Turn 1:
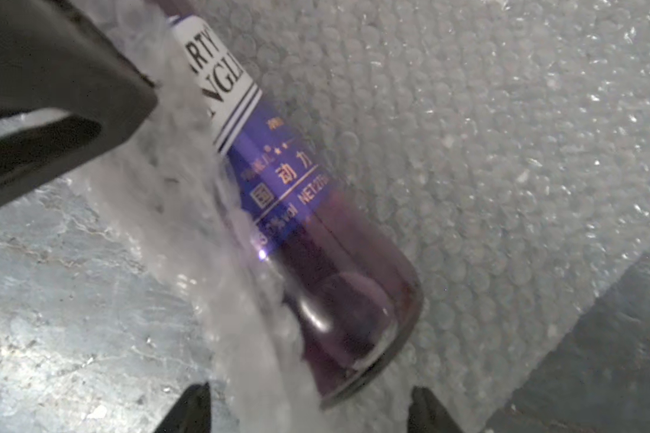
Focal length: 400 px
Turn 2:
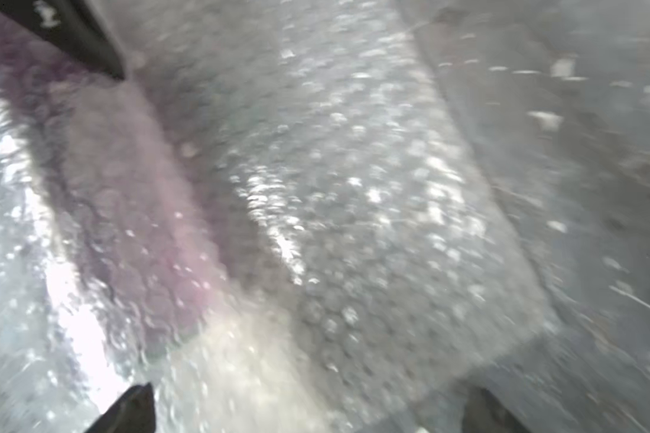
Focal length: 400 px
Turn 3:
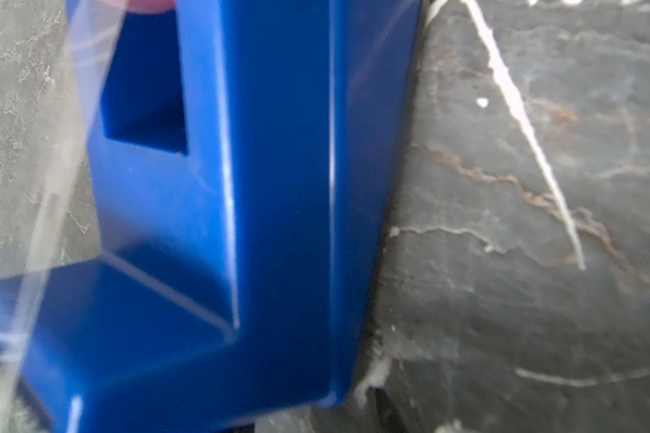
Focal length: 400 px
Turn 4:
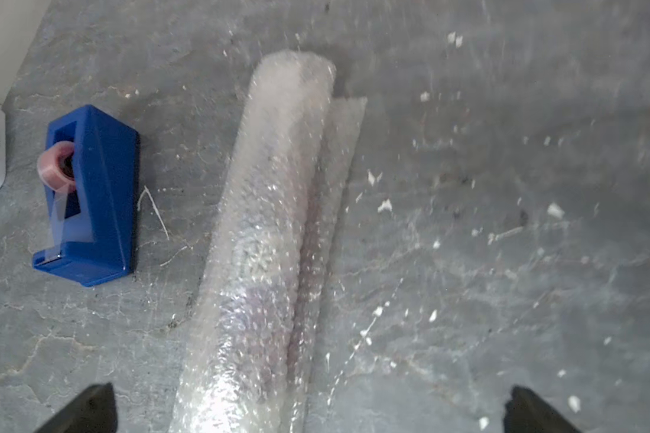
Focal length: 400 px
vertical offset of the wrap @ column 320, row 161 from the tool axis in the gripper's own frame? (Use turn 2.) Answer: 11 millimetres up
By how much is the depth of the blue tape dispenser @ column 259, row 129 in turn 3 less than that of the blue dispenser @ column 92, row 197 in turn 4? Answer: 298 millimetres
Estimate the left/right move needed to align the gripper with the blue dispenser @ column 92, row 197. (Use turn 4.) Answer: 209 millimetres left
